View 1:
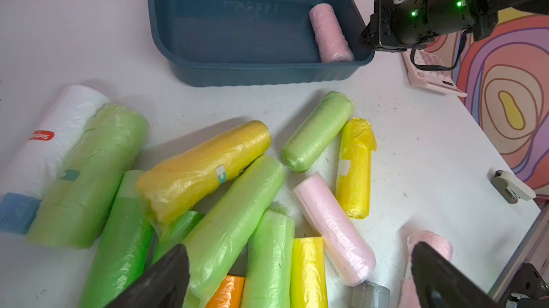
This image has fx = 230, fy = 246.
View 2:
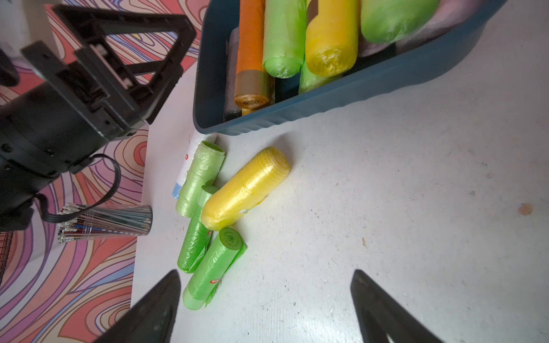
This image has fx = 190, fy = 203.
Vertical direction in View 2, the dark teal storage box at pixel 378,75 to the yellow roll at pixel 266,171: down.
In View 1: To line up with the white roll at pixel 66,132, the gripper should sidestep left.
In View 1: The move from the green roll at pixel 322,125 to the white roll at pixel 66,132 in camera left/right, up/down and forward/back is 10.9 inches left, 0.3 inches down and 4.2 inches back.
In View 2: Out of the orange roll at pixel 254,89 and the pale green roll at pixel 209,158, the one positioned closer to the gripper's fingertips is the orange roll.
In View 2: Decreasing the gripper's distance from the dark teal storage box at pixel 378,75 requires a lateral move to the right.
